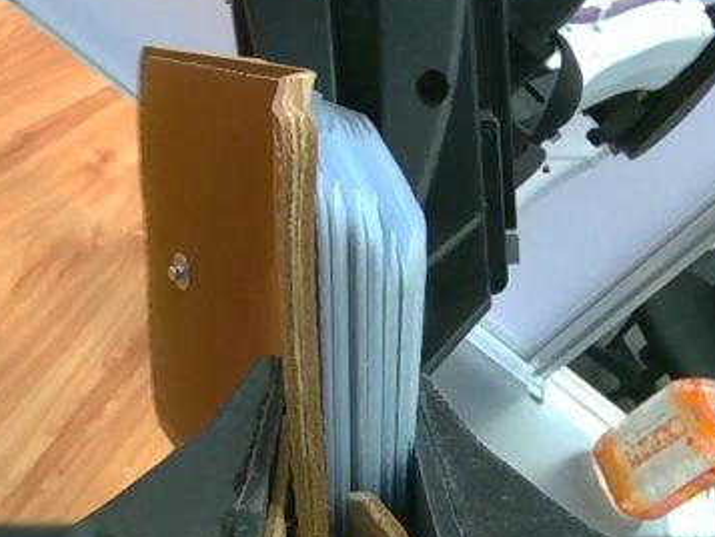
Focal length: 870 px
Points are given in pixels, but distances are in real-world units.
est. distance point (499, 329) to point (131, 113) = 0.465 m
point (151, 443) depth value = 0.619 m
point (131, 113) observed depth = 0.858 m
point (499, 329) depth estimate = 0.988 m
est. distance point (75, 231) to point (641, 177) = 0.544 m
point (641, 177) depth estimate = 0.867 m
point (75, 231) vs point (585, 391) closest = Point (75, 231)
sensor-to-point (507, 363) distance = 0.975 m
